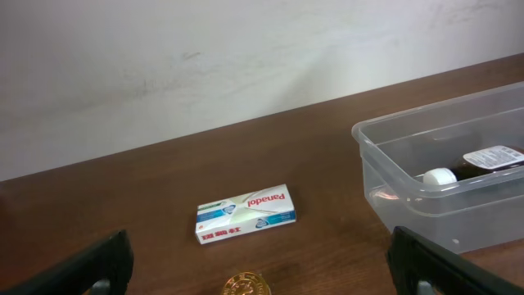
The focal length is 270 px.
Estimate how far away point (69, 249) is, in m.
0.38
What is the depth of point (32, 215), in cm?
47.3
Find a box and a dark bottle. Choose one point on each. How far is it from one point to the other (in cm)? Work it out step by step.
Box: pixel (251, 212), depth ≈ 32.6 cm
Dark bottle: pixel (494, 159), depth ≈ 30.1 cm
Gap in the image plane ≈ 28.6 cm
Depth gap = 32.6 - 30.1 = 2.5 cm
Total distance = sqrt(gap in the image plane^2 + depth gap^2) = sqrt(28.6^2 + 2.5^2) = 28.7 cm
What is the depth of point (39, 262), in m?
0.37
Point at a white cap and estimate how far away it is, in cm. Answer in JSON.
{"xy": [439, 176], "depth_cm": 28.5}
